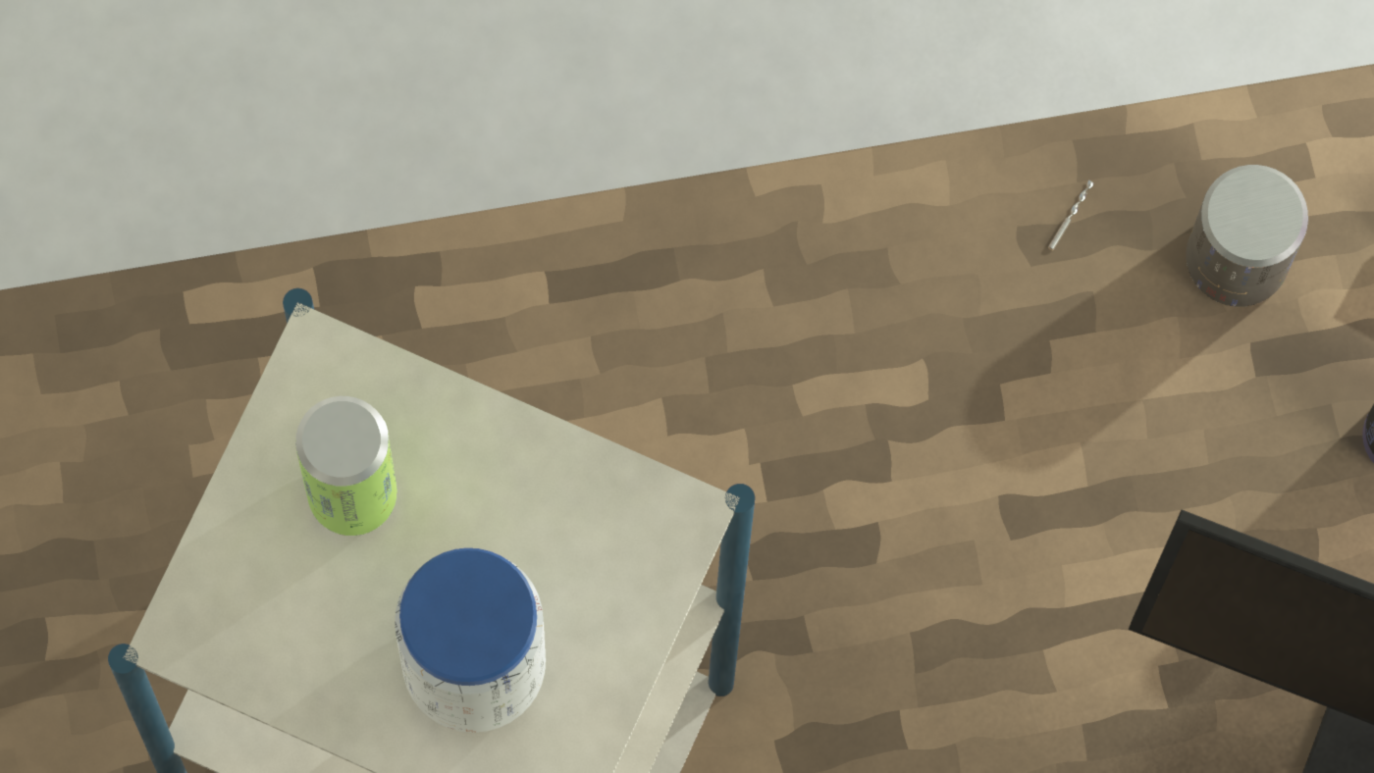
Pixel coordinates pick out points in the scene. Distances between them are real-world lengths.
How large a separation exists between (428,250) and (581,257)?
10.9 cm

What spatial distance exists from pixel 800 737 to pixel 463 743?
0.604 metres

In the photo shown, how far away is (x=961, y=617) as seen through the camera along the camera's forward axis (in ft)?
12.218

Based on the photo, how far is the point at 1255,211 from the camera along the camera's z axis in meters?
3.687

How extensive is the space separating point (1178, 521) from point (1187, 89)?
1404 millimetres

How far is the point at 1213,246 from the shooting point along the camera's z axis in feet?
12.088

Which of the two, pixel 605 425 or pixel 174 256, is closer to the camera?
pixel 605 425

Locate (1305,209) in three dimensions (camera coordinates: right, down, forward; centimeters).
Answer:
(42.8, -12.3, 369.1)

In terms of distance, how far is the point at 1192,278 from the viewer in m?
3.781

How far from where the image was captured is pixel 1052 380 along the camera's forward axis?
12.364 ft

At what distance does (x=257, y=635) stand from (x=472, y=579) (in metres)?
0.190

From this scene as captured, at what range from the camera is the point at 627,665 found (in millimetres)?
3148

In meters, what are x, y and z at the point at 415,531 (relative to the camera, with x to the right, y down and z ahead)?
(-0.161, 0.086, 3.167)

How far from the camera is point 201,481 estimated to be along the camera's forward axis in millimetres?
3741

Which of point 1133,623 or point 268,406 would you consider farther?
point 1133,623

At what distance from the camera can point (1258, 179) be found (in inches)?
145.41

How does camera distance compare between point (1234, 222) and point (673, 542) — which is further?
point (1234, 222)
